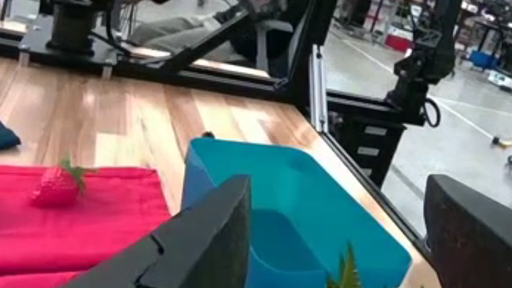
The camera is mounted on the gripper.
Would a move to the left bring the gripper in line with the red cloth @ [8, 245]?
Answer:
Yes
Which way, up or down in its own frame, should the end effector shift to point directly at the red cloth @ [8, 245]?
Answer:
It's down.
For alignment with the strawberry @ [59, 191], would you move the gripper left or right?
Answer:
I'd say left.
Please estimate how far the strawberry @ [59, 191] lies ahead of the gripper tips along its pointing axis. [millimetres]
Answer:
Around 246 millimetres to go.
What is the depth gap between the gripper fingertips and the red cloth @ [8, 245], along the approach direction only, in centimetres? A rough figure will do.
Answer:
The red cloth @ [8, 245] is 18 centimetres ahead.
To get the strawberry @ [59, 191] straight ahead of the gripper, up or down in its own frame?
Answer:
Shift down.
